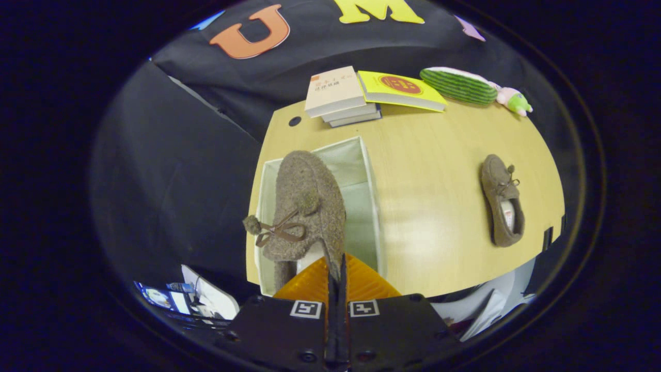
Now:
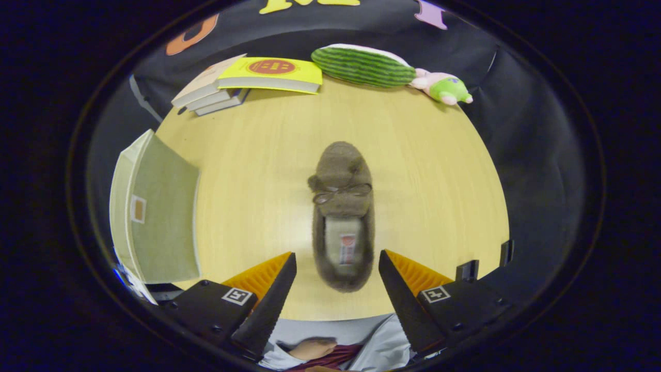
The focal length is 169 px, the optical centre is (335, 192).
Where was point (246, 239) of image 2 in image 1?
[447, 232]
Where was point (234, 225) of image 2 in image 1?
[434, 223]
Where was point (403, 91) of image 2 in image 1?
[492, 106]
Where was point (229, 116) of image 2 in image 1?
[374, 129]
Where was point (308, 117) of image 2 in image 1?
[451, 133]
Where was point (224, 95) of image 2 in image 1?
[370, 108]
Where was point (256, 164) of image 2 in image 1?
[434, 172]
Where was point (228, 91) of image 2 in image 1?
[375, 105]
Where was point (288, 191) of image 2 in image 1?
[466, 192]
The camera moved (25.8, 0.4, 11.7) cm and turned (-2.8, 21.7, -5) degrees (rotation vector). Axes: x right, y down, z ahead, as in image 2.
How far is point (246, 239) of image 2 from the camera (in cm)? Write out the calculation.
Same point in image 1: (447, 232)
Lens distortion: too large to triangulate
Depth: about 25.5 cm
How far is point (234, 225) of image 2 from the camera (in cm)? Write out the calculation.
Same point in image 1: (434, 223)
Lens distortion: too large to triangulate
Depth: about 26.4 cm
